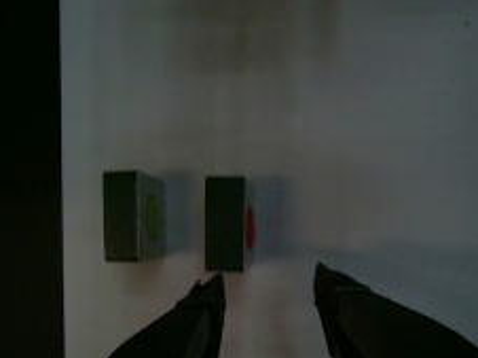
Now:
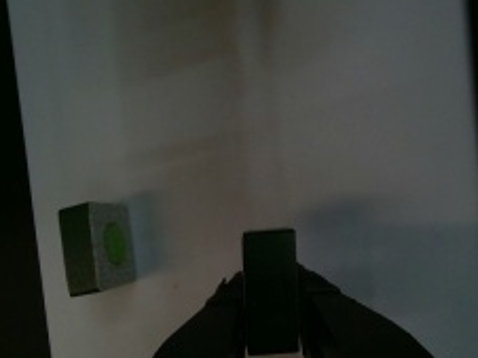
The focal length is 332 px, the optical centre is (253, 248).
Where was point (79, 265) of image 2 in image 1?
[119, 231]
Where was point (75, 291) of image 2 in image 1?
[110, 256]
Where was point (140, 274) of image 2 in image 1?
[169, 251]
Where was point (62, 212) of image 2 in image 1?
[107, 176]
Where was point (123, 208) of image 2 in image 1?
[161, 183]
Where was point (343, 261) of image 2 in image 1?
[372, 280]
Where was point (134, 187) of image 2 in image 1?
[176, 165]
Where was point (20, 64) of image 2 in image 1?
[68, 12]
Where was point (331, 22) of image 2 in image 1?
[388, 57]
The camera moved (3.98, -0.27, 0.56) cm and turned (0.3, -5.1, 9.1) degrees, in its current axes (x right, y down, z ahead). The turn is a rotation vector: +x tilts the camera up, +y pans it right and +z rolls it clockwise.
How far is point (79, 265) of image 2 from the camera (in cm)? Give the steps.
In image 1: (119, 231)
Lens distortion: small
With the camera's turn undone = (119, 231) rotated by (-0.3, 5.1, -9.1) degrees = (151, 252)
Parallax in x = 151 - 79 = 72 px
Pixels from centre = 151 - 253 = -102 px
Depth = (focal length * move right - pixels from centre * move ahead) / parallax = (332 * 3.98 - (-102) * 0.56) / 72 = (1321.36 - (-57.12)) / 72 = 1378.48 / 72 = 19.1 cm
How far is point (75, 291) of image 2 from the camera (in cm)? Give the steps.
In image 1: (110, 256)
Lens distortion: small, but non-square pixels can throw off triangulation
Depth by eye: about 18.6 cm
